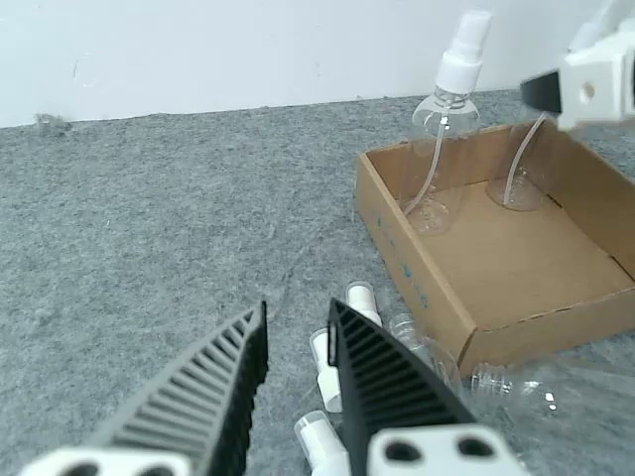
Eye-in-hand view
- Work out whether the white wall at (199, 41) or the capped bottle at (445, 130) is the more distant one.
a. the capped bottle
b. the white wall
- b
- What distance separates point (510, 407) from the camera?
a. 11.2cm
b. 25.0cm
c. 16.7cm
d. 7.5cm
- b
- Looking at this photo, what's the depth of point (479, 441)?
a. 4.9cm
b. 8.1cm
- b
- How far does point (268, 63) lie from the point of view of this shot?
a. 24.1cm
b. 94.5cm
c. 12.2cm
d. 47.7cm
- d
